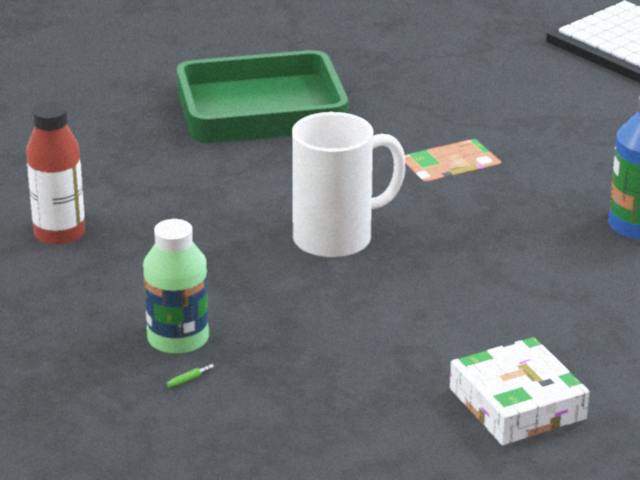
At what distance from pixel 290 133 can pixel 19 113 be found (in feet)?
0.930

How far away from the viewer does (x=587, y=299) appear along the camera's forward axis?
1623 mm

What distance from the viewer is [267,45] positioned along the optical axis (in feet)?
6.726

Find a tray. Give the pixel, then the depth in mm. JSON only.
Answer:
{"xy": [257, 94], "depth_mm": 1944}

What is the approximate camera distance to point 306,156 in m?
1.635

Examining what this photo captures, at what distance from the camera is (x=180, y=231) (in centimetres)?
151.5

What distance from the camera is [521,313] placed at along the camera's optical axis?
1.604 m

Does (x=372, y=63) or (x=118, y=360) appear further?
(x=372, y=63)

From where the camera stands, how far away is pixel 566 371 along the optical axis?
1483 mm

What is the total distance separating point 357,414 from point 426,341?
0.118 metres

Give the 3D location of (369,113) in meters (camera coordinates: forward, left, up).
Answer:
(1.915, -0.051, 0.130)

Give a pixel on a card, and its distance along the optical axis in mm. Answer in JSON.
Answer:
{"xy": [450, 160], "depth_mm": 1830}

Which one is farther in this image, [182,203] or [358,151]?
[182,203]

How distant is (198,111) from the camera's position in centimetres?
191.1

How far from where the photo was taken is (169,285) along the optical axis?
1517mm

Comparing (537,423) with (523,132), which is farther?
(523,132)

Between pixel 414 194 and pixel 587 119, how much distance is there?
9.42 inches

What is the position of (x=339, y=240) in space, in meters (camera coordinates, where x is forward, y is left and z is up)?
(1.672, -0.018, 0.000)

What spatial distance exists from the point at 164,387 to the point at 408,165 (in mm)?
423
